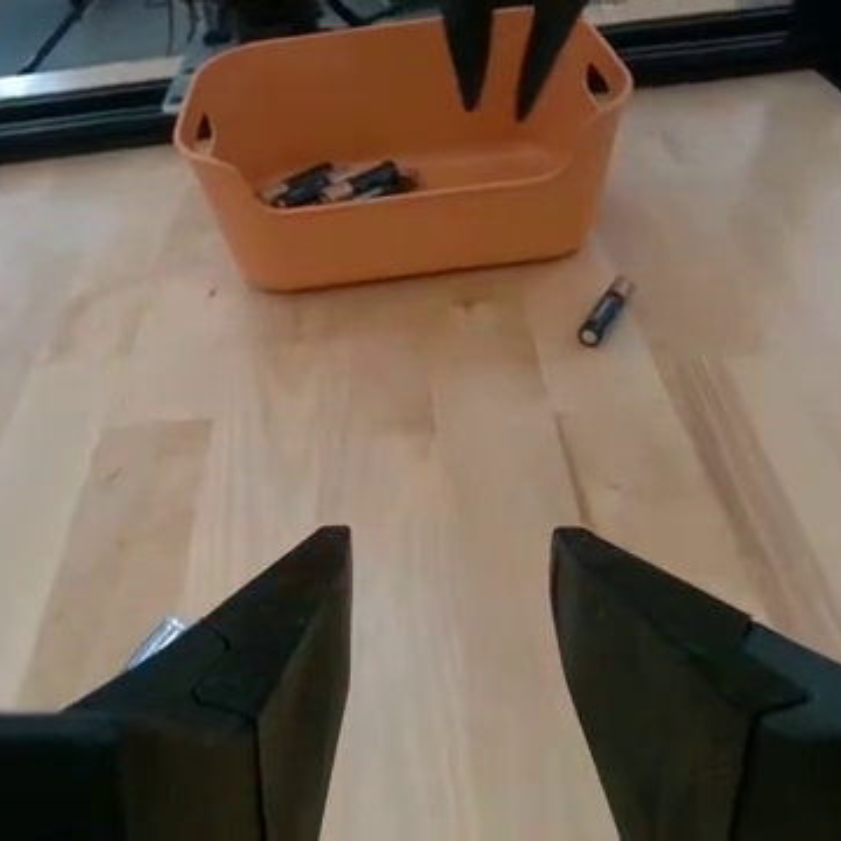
> The orange tray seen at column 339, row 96: lateral and vertical shift needed to align the TCP?
Options: 4.3 cm right, 8.5 cm down | 4.3 cm right, 8.5 cm up | 4.3 cm left, 8.5 cm down | 4.3 cm left, 8.5 cm up
4.3 cm left, 8.5 cm up
> How far must the end effector move forward until its tips are level with the orange tray?
Options: 35.7 cm | 8.7 cm | 17.7 cm
35.7 cm
